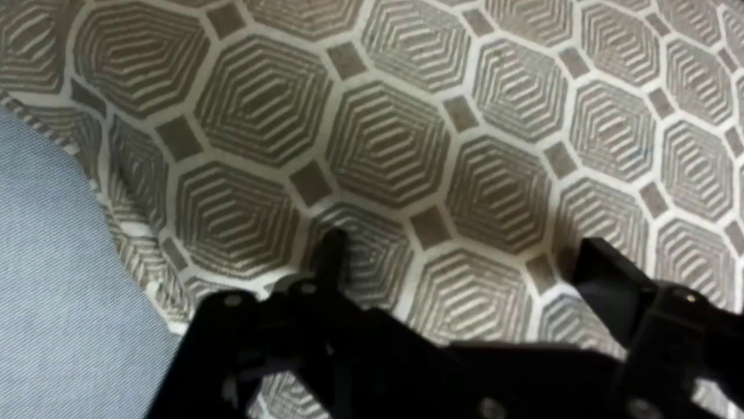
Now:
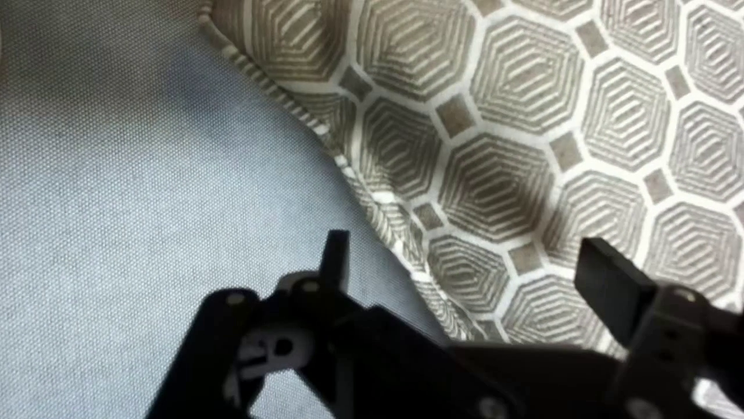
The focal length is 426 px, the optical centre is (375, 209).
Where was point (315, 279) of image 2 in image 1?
on the gripper
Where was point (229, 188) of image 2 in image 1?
[18, 224]
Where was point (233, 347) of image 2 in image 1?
on the gripper
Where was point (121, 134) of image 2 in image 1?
out of view
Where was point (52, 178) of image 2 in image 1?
out of view
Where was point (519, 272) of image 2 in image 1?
hidden
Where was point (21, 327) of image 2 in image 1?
out of view
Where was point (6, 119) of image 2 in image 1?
out of view
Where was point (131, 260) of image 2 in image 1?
out of view
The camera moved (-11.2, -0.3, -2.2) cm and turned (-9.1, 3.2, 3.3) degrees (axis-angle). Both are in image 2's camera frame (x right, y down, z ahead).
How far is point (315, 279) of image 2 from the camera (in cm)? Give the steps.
Same point in image 1: it moves with the camera, so can't triangulate
Estimated depth: about 11.8 cm
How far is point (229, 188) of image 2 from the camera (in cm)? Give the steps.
Same point in image 1: (18, 224)
Lens distortion: small
With the camera's turn undone = (18, 224) rotated by (9.1, -3.2, -3.3) degrees = (-26, 178)
Parallax in x = -26 - 229 = -255 px
Pixels from centre = -26 - 375 = -401 px
Depth = (focal length * move right - pixels from centre * move ahead) / parallax = (426 * (-11.2) - (-401) * (-2.2)) / (-255) = (-4771.2 - 882.2) / (-255) = -5653.4 / (-255) = 22.2 cm
